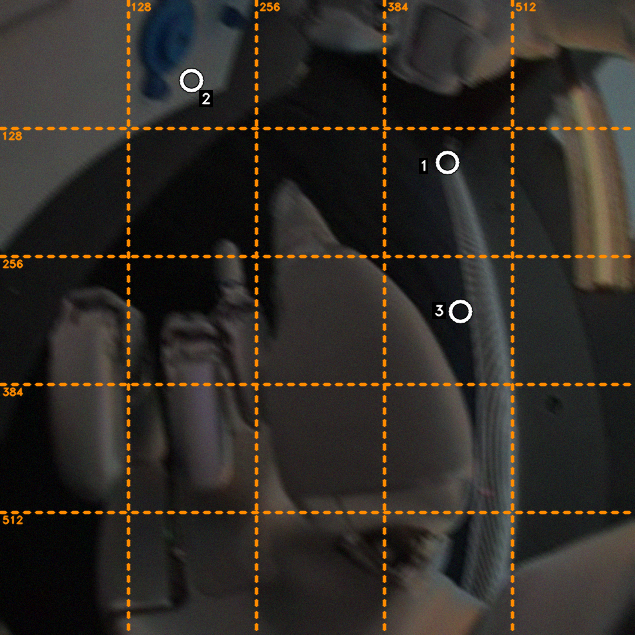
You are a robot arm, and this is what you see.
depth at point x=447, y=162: 2.20 m
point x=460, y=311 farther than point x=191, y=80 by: 1.23 m
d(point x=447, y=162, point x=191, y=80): 2.90 m
